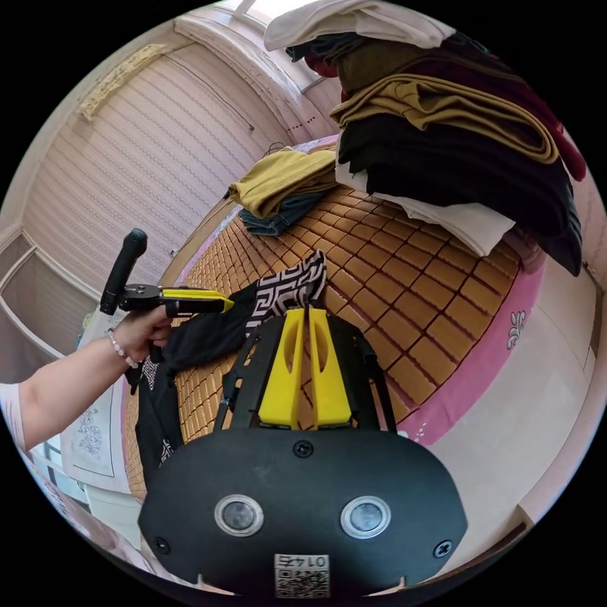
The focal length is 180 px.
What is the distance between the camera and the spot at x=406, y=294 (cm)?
17.1 centimetres
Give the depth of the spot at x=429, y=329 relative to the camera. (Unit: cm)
14.4 centimetres
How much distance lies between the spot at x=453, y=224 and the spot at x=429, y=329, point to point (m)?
0.105 metres
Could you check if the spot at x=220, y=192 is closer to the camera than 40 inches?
no
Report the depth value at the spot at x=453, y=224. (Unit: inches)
4.7 inches
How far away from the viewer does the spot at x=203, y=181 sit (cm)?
124.0 centimetres
